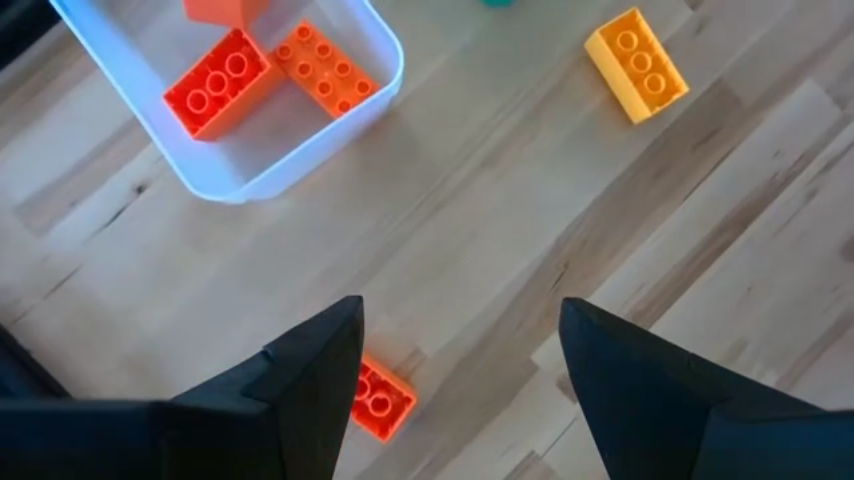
[request] To swap the places of the orange-red block at (383, 399) and the yellow-orange block at (639, 62), which way in the image must the orange-red block at (383, 399) move, left or right?
[A] right
[B] left
[reply] A
[request] When pixel columns are numbered from the left, which object has the smaller column index, the orange-red block at (383, 399) or the yellow-orange block at (639, 62)?
[A] the yellow-orange block
[B] the orange-red block
[reply] B
